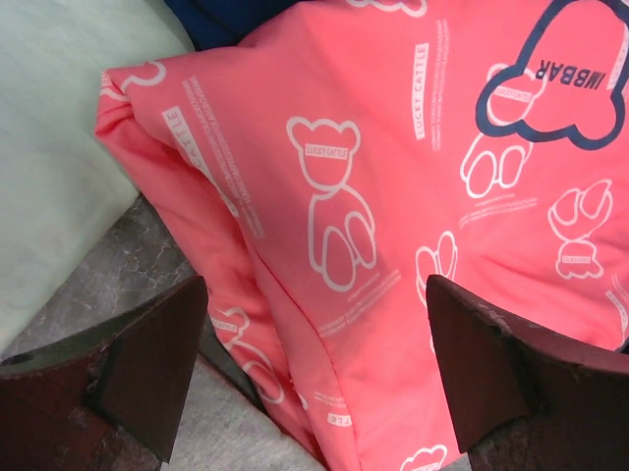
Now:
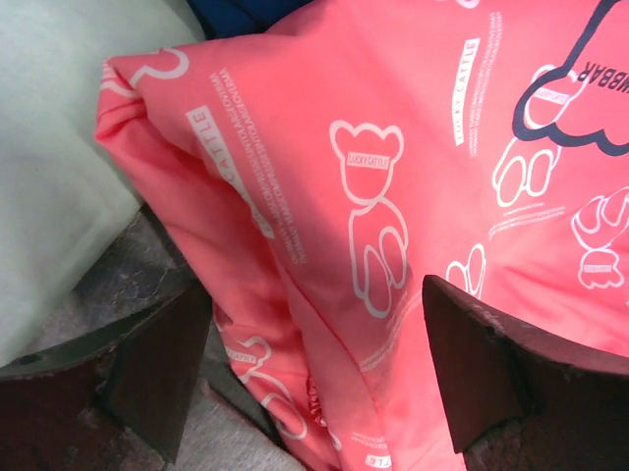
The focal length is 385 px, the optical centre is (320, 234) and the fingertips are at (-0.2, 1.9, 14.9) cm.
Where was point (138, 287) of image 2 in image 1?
[138, 261]
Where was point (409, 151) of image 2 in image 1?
[368, 144]
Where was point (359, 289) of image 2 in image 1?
[316, 263]
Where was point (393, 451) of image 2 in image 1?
[353, 411]
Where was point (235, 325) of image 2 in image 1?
[216, 296]
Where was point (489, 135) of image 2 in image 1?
[453, 131]
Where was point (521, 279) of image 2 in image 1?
[496, 267]
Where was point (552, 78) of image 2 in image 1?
[509, 76]
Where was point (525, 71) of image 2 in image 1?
[479, 70]
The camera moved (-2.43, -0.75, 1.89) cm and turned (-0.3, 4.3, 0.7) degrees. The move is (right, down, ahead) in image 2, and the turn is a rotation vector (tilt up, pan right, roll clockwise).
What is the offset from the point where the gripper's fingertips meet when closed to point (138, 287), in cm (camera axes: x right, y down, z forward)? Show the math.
Same point in image 1: (138, 261)
Lens distortion: small
With the camera's turn undone = (138, 261) rotated by (0.3, -4.3, -0.7) degrees = (102, 262)
Shift in x = 102 − 138 = -36 px
Pixels from centre = 102 − 320 = -218 px
Depth = (focal length × move right − pixels from centre × move ahead) ÷ shift = (385 × (-2.43) − (-218) × 1.89) ÷ (-36) = (-935.55 − (-412.02)) ÷ (-36) = -523.53 ÷ (-36) = 14.5 cm
Right of the camera = (x − centre x) × depth ÷ focal length = (138 − 320) × 14.5 ÷ 385 = -6.9 cm
Down from the camera = (y − centre y) × depth ÷ focal length = (287 − 234) × 14.5 ÷ 385 = 2.0 cm
From the fingertips = (right, down, depth) − fingertips = (-6.9, 2.0, 14.5) − (-0.2, 1.9, 14.9) = (-6.7, 0.1, -0.4) cm
If I closed now, would that point be between the fingertips? no
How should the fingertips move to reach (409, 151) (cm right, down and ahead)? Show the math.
Same point in image 1: (368, 144)
Lens distortion: small
With the camera's turn undone = (368, 144) rotated by (0.3, -4.3, -0.7) degrees = (338, 142)
Shift in x = 338 − 409 = -71 px
Pixels from centre = 338 − 320 = 18 px
Depth = (focal length × move right − pixels from centre × move ahead) ÷ shift = (385 × (-2.43) − 18 × 1.89) ÷ (-71) = (-935.55 − 34.02) ÷ (-71) = -969.57 ÷ (-71) = 13.7 cm
Right of the camera = (x − centre x) × depth ÷ focal length = (409 − 320) × 13.7 ÷ 385 = 3.2 cm
Down from the camera = (y − centre y) × depth ÷ focal length = (151 − 234) × 13.7 ÷ 385 = -3.0 cm
From the fingertips = (right, down, depth) − fingertips = (3.2, -3.0, 13.7) − (-0.2, 1.9, 14.9) = (3.4, -4.9, -1.2) cm
If I closed now, would that point be between the fingertips? no
